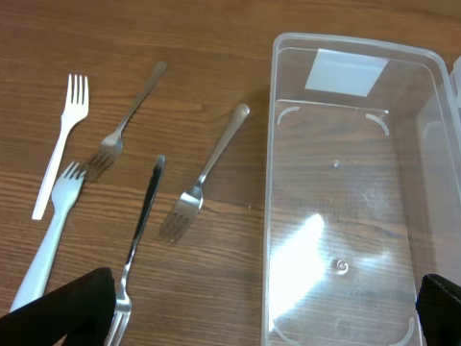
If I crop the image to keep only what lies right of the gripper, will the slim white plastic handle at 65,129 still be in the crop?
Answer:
no
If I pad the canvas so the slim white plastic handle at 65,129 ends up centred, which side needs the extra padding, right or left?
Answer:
left
